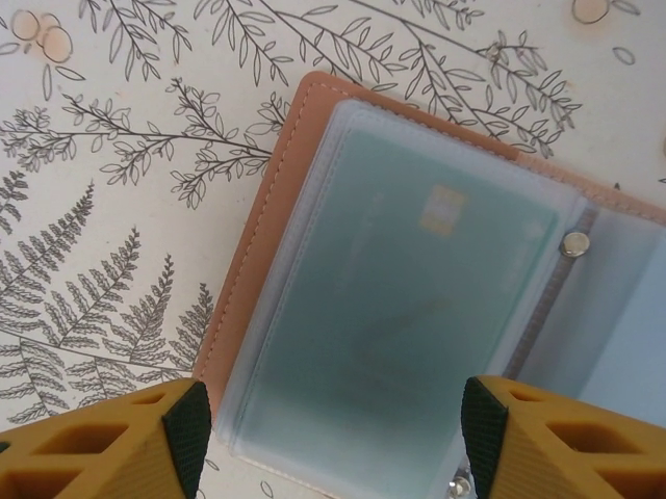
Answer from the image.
I need to move sideways to line up with the pale green card at (416,301), and the move is 2.0 cm to the right.
For the TCP to aim directly at the card holder at (260,229), the required in-plane correction is 2.1 cm to the left and 2.7 cm up.
The approach-axis offset between the TCP and the card holder at (260,229) is 3.4 cm.
In the camera picture, the jaws need to travel toward the pale green card at (416,301) by going up.
